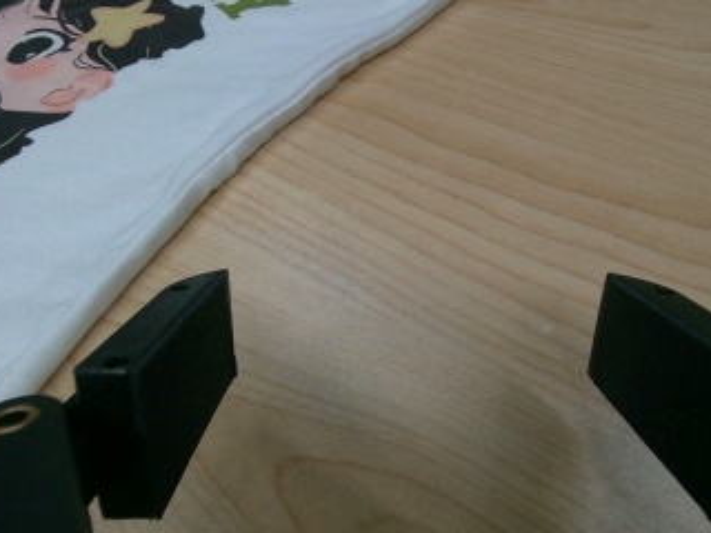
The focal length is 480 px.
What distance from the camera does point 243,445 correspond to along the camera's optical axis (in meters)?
0.11

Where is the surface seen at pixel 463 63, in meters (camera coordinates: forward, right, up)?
(0.190, 0.043, 0.081)

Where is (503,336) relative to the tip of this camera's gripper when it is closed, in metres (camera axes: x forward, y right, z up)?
(0.009, 0.026, -0.011)

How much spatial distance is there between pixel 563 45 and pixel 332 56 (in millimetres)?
96

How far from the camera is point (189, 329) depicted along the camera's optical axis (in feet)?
0.25

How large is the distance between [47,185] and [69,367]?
2.62 inches

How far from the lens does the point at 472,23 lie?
8.18 inches

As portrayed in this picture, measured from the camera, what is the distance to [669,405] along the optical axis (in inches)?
2.83

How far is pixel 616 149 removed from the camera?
158mm

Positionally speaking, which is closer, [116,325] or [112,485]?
[112,485]

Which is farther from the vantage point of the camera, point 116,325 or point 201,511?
point 116,325

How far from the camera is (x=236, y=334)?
0.408 ft

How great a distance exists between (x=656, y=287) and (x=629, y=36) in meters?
0.17

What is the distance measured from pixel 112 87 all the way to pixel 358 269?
125 millimetres

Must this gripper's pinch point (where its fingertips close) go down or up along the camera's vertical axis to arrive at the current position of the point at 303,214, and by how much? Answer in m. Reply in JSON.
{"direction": "up", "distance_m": 0.022}

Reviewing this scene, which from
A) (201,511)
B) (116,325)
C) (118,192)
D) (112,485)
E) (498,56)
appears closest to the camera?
(112,485)

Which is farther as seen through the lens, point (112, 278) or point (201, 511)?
point (112, 278)

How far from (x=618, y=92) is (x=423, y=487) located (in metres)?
0.16

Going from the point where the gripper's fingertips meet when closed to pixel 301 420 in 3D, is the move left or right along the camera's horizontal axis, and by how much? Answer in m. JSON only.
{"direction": "left", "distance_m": 0.024}

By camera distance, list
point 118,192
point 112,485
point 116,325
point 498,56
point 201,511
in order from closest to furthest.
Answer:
point 112,485 → point 201,511 → point 116,325 → point 118,192 → point 498,56

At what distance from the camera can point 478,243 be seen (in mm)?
138

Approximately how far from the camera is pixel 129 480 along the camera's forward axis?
2.57 inches

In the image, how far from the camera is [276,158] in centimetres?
16.1

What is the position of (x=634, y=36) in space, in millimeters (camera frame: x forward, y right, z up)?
(197, 117, 96)

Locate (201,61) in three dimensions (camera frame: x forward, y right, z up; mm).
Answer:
(190, -61, 81)

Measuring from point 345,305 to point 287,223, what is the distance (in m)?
0.03

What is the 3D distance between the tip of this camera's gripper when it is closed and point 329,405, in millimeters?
31
